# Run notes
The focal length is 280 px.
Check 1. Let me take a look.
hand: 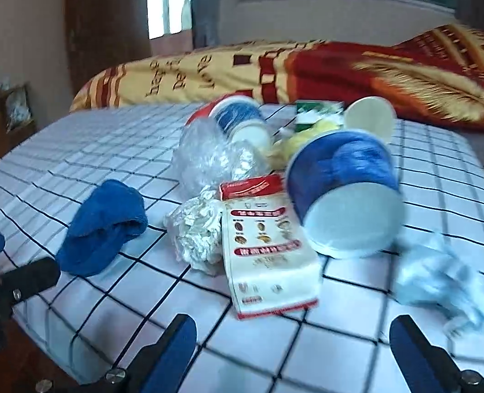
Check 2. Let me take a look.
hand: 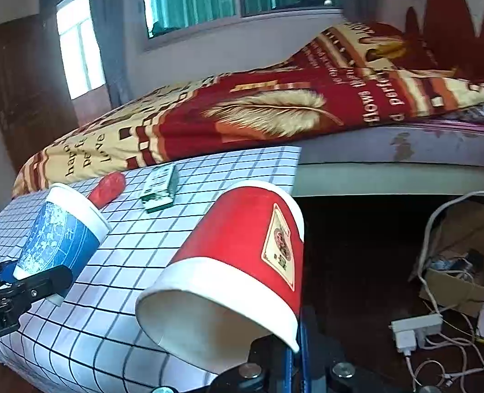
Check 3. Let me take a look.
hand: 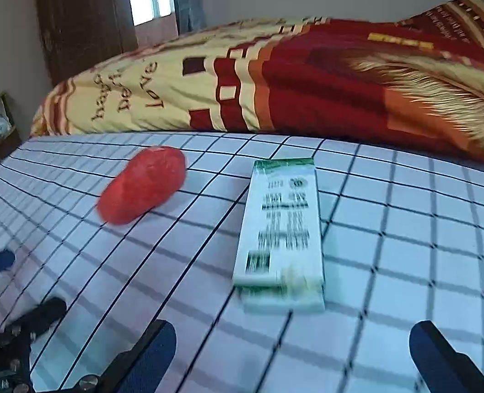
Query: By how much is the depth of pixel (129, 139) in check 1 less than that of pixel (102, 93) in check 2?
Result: 2056 mm.
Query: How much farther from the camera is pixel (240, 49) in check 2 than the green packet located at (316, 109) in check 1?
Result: 1621 mm.
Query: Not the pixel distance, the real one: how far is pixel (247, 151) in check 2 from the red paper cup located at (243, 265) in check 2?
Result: Approximately 566 mm.
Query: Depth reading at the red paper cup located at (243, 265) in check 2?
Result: Approximately 90 mm.
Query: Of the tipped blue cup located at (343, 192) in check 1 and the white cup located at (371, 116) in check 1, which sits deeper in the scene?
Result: The white cup.
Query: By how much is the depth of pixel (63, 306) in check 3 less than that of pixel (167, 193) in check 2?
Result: 314 mm.
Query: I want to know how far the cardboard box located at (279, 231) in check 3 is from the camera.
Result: Approximately 176 mm.
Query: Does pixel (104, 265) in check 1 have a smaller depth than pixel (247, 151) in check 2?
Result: Yep.
